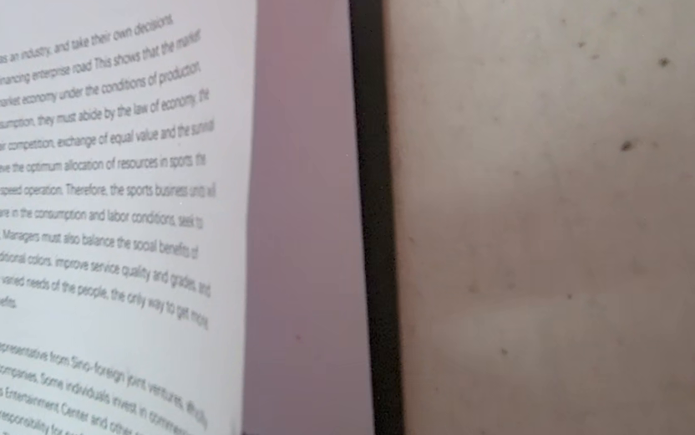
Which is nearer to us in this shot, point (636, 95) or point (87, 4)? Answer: point (636, 95)
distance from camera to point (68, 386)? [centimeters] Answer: 15.0 cm
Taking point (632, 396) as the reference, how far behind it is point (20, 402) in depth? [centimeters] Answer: 5.1 cm
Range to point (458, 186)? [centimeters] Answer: 11.4 cm
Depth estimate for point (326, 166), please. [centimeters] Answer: 12.2 cm
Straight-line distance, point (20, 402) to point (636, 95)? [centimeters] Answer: 17.1 cm
